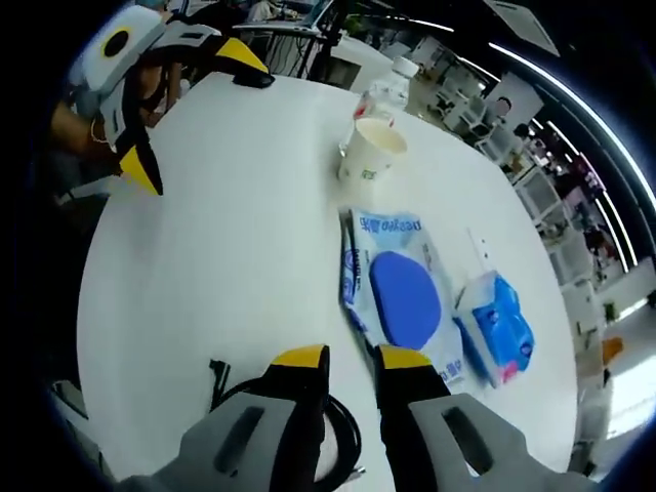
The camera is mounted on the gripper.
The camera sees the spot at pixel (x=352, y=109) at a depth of 43.8 centimetres.
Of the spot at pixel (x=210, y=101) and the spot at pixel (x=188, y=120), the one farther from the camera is the spot at pixel (x=210, y=101).
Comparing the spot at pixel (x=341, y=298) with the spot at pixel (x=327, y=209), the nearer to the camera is the spot at pixel (x=341, y=298).
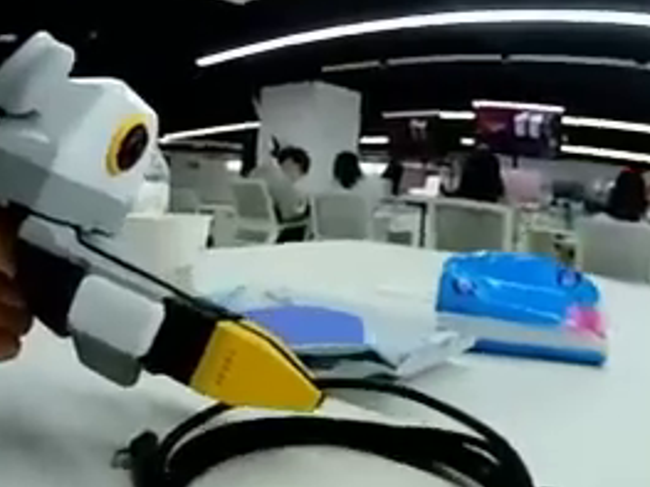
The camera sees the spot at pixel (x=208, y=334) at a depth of 17.7 centimetres.
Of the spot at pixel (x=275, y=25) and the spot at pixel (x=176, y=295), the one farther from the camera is the spot at pixel (x=275, y=25).
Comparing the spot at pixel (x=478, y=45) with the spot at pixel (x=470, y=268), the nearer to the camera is the spot at pixel (x=470, y=268).
